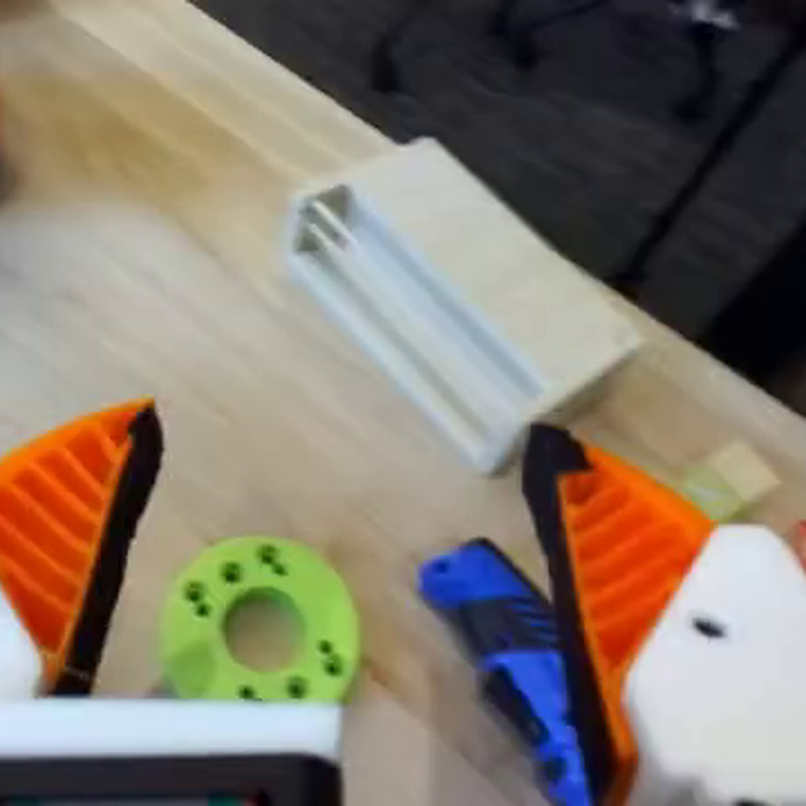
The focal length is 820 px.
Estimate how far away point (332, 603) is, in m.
0.37
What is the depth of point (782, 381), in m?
1.68
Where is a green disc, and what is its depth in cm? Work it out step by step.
Position in the image: (254, 567)
Edges: (162, 617), (357, 617)
Apparent span = 357 - 162 = 195 px
Physical span: about 8.6 cm
Distance from the camera = focal length * physical span / apparent span = 820 * 8.6 / 195 = 36.2 cm
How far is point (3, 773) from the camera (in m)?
0.10
